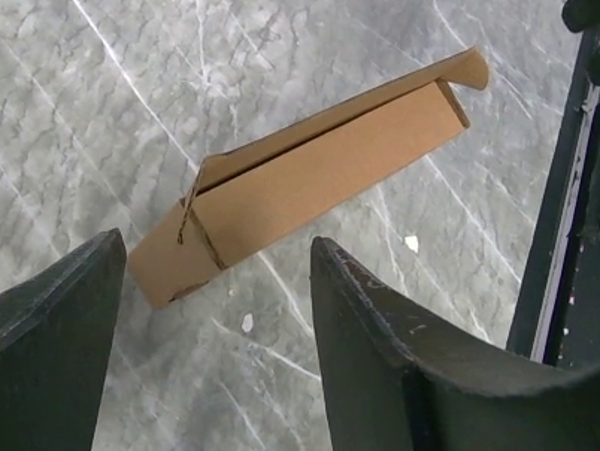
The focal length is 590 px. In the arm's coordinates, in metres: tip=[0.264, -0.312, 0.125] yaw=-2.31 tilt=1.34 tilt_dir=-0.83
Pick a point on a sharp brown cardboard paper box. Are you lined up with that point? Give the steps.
Sharp brown cardboard paper box: at (255, 191)
Going straight down, the gripper lands at: (130, 328)
Gap right in the picture ≈ 0.023 m
Gap up in the picture ≈ 0.032 m
Picture right, in the arm's axes = (cos(yaw), sin(yaw)) = (cos(-2.31), sin(-2.31)) = (-0.674, -0.739)
Picture up, in the arm's axes = (-sin(yaw), cos(yaw)) = (0.739, -0.674)
Move = gap right × picture right + gap up × picture up = 0.023 × (-0.674, -0.739) + 0.032 × (0.739, -0.674) = (0.008, -0.039) m
Goal = tip + move = (0.264, -0.312) + (0.008, -0.039) = (0.272, -0.351) m
Distance to move = √(0.008² + (-0.039)²) = 0.040 m
Lined up (within 0.02 m)? 0.040 ≥ 0.02, so no
